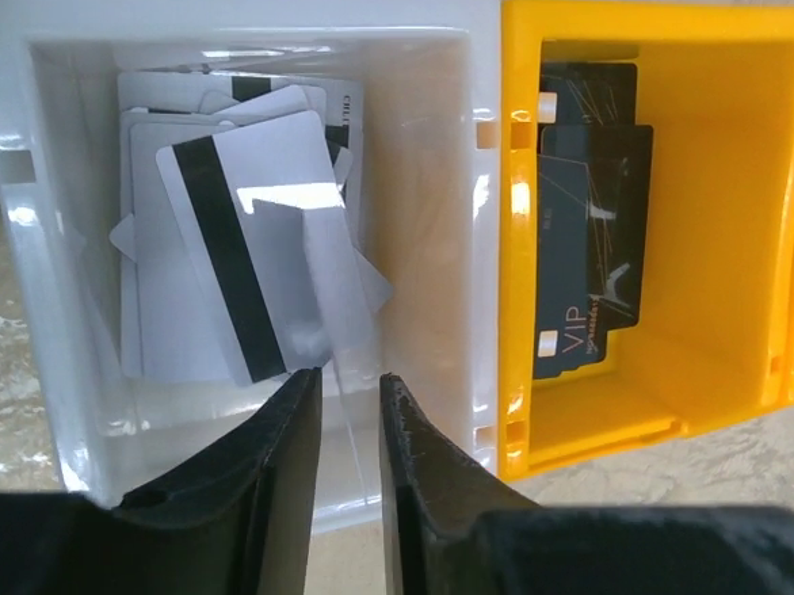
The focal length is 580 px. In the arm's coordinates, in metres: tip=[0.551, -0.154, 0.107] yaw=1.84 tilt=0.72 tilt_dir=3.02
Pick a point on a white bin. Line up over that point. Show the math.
White bin: pixel (0, 161)
Where the gripper would land: (299, 325)
Offset right in the picture ≈ -0.074 m
Offset up in the picture ≈ 0.054 m
Picture right, in the arm's axes = (cos(yaw), sin(yaw)) = (cos(1.84), sin(1.84)) = (-0.266, 0.964)
Picture up, in the arm's axes = (-sin(yaw), cos(yaw)) = (-0.964, -0.266)
Move = offset right × picture right + offset up × picture up = -0.074 × (-0.266, 0.964) + 0.054 × (-0.964, -0.266) = (-0.032, -0.086) m
New position = tip + move = (0.551, -0.154) + (-0.032, -0.086) = (0.519, -0.240) m
Distance to move = √((-0.032)² + (-0.086)²) = 0.092 m
Lined up already (within 0.02 m)? 0.092 ≥ 0.02, so no
